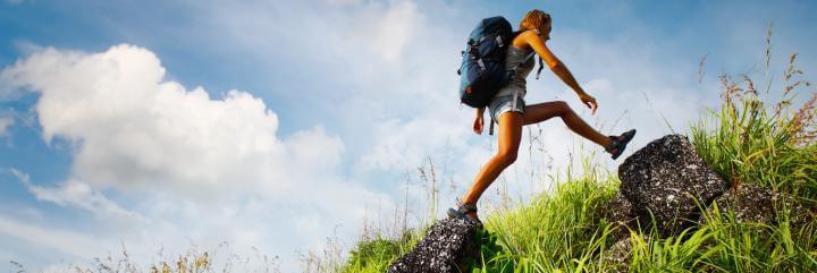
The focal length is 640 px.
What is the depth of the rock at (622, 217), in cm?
491.8
